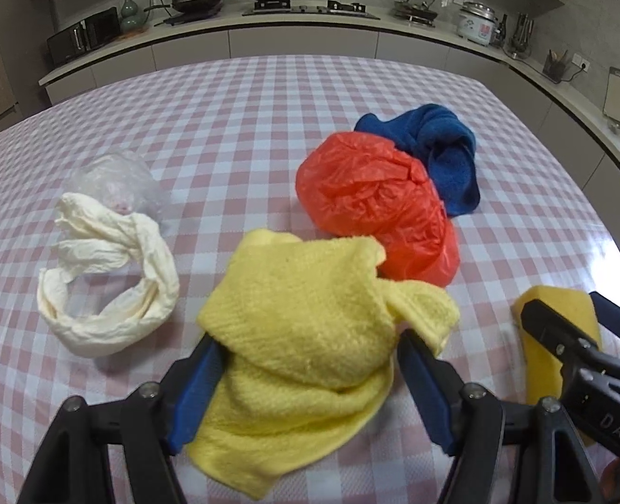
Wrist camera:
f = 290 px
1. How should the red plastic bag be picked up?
Pinch a gathered part of it gently so the thin plastic doesn't tear.
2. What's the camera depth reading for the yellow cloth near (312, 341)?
0.085 meters.
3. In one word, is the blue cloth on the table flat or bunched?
Bunched
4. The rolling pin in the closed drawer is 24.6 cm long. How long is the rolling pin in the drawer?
24.6 cm
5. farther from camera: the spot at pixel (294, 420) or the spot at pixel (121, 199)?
The spot at pixel (121, 199).
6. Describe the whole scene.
A table with a checked pink and white cover stands in a kitchen, with a counter curving around behind it. On the table are yellow, blue and cream fabric-like items, a red plastic bag and a clear plastic bag. Black gripper fingers reach in from the bottom around the yellow cloth.
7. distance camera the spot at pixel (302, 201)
0.141 meters.
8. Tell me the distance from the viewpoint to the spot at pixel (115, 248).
0.113 meters.
